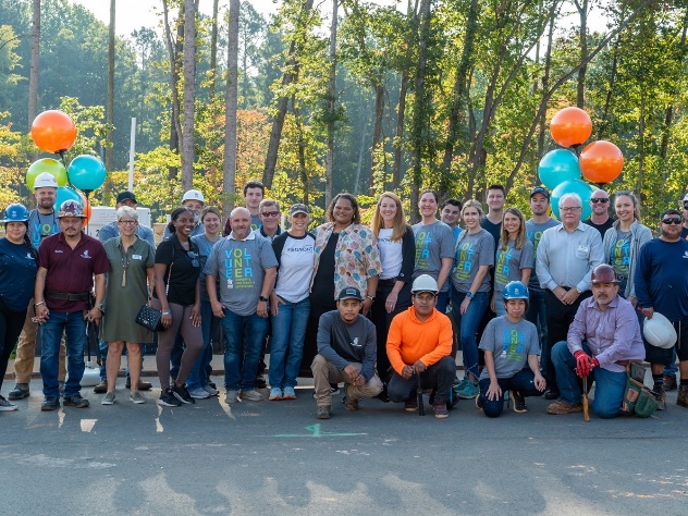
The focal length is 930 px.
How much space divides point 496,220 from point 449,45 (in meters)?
14.7

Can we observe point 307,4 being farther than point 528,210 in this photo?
No

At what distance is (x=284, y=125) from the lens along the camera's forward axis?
32.2 meters

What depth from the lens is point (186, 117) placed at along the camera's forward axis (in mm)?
17962

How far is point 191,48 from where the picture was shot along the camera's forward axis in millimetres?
17696

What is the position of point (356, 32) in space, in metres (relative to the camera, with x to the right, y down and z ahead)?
(0.33, -6.00, 24.66)

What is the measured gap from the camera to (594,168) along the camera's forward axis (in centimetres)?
1384

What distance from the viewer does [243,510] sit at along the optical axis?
5.53 m

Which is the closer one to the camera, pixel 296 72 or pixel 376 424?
pixel 376 424

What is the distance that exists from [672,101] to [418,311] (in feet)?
65.8

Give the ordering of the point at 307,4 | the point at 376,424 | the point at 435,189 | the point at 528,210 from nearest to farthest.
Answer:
1. the point at 376,424
2. the point at 435,189
3. the point at 307,4
4. the point at 528,210

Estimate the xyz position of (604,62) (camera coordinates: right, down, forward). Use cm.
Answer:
(734, -550, 2613)

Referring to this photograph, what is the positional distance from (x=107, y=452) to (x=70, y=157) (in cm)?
2172

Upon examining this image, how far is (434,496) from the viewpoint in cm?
577

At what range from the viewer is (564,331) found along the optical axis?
8974 millimetres

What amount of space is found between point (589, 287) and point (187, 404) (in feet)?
13.1

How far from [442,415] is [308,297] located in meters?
1.84

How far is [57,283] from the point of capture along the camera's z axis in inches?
334

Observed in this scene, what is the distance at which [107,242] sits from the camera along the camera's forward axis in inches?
350

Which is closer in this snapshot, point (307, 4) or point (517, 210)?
point (517, 210)

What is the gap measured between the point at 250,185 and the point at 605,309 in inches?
161

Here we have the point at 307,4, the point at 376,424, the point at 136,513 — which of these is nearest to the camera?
the point at 136,513

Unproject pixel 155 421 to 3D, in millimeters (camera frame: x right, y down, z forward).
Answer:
(-1649, 1430, 8098)
